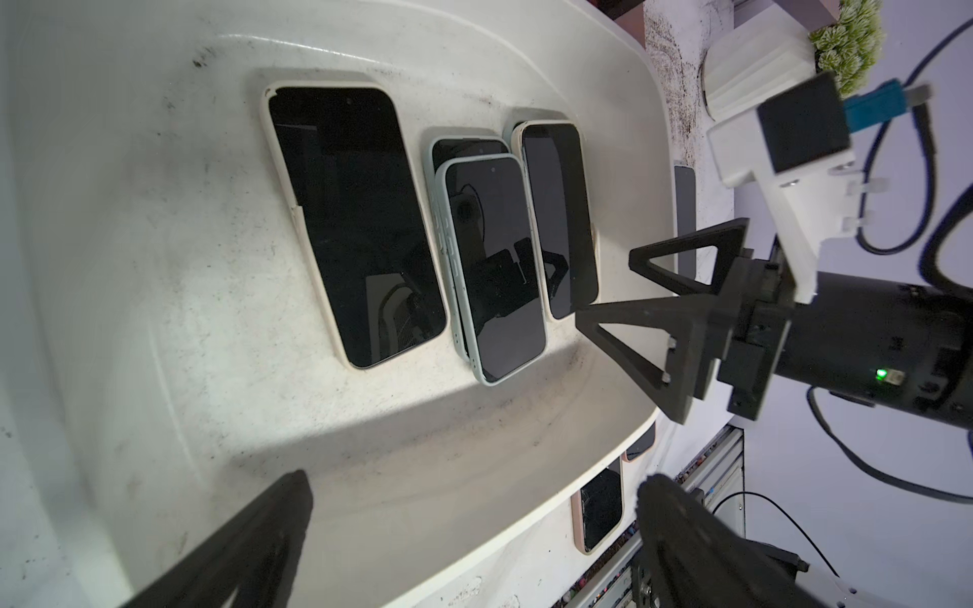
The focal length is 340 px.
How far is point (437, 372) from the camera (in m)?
0.246
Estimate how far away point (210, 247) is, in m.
0.166
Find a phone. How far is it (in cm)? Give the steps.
Pixel: (332, 127)
Edge pixels: (298, 232), (417, 198)
Size in the image = √((417 - 298)² + (232 - 198)²) = 124 px
True size ≈ 7.2 cm
Depth = focal length · true size / size in the image = 340 · 7.2 / 124 = 19.7 cm
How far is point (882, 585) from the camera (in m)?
0.550
